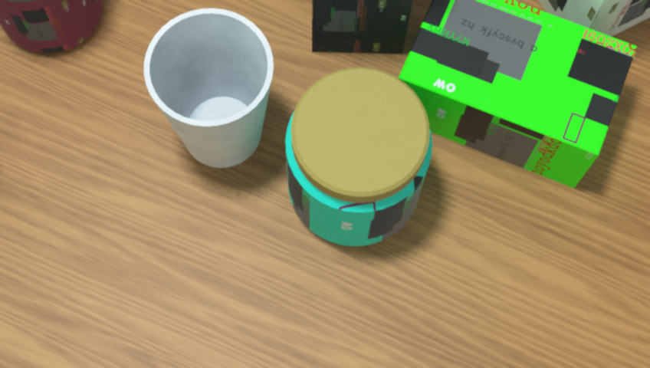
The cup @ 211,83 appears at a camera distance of 0.68 m.
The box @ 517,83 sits 0.64 m from the camera.
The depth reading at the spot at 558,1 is 0.70 m.
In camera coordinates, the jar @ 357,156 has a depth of 0.58 m.
